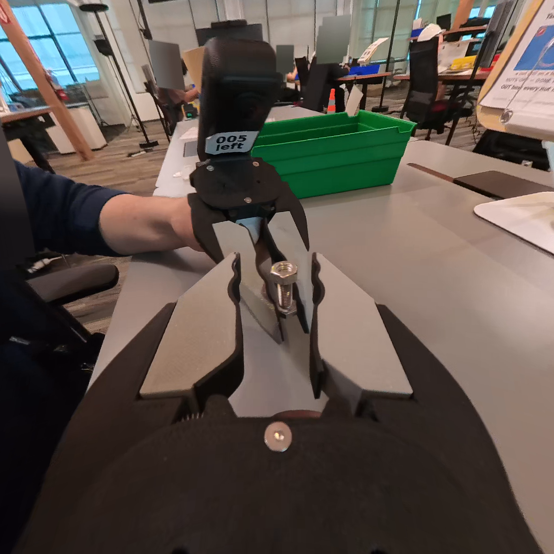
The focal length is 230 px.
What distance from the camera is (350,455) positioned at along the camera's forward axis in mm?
47

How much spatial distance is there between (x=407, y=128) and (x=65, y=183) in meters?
0.55

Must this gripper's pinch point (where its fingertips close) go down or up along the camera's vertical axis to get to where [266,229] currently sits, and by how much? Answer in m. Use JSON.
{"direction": "up", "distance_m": 0.024}

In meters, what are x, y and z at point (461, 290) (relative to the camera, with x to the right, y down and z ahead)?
(0.195, 0.014, 0.245)

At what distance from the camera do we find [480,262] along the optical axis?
0.27 metres

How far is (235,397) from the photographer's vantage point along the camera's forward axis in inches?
7.24

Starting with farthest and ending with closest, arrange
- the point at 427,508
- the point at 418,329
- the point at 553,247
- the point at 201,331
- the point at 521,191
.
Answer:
1. the point at 521,191
2. the point at 553,247
3. the point at 418,329
4. the point at 201,331
5. the point at 427,508

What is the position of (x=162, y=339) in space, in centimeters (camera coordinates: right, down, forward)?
(-3.8, 2.1, 7.7)

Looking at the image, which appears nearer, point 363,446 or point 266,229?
point 363,446

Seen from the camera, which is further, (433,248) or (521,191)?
(521,191)

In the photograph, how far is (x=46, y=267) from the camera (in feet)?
5.50

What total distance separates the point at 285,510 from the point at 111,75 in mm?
7484

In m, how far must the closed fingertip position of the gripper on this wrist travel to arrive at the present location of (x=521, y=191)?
0.50

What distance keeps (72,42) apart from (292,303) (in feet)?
24.88

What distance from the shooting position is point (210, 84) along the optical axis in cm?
12.8

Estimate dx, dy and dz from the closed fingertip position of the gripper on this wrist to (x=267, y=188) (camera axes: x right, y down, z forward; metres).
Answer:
(-0.008, -0.061, 0.046)

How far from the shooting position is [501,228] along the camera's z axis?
0.32 metres

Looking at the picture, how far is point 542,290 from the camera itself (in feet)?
0.77

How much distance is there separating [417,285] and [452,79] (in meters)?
3.23

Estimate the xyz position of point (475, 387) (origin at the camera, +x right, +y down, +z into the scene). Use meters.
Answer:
(0.148, 0.083, 0.174)

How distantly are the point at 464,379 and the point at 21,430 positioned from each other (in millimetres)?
370

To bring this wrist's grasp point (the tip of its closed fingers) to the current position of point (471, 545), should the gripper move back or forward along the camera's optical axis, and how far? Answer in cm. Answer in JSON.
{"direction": "back", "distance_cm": 11.6}

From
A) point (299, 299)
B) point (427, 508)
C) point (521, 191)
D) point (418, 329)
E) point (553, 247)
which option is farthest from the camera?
point (521, 191)

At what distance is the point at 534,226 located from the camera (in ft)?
1.02

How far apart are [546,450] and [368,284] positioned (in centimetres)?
16.8

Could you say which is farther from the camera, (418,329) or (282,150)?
(282,150)

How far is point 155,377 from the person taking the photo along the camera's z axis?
65mm
